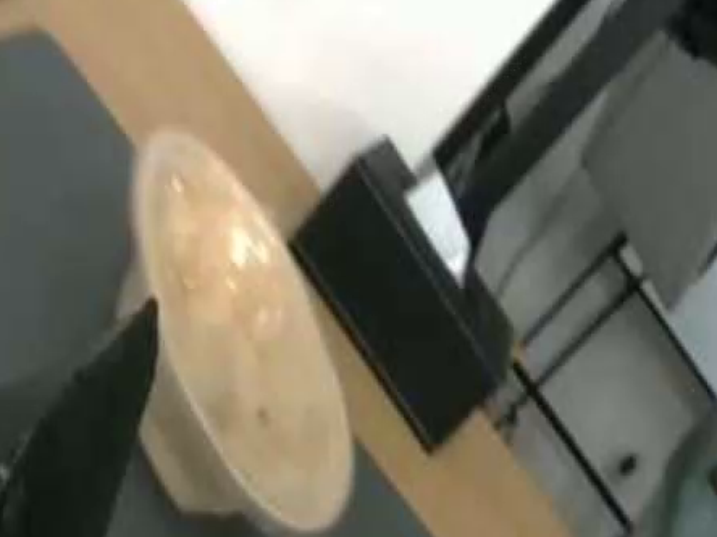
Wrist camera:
- 100 cm: is pixel 690,155 farther than that from the camera? Answer yes or no.
- Yes.
- Report the depth value at the beige paper-pulp bowl at 244,336. Tell me briefly.
- I'd say 49.6 cm.
- How far away does pixel 706,344 sit from the point where this was shot? Tell me briefly.
- Pixel 706,344 sits about 285.6 cm away.
- what is distance of pixel 285,452 to the camera
Tell me briefly.
- Depth: 45.1 cm.
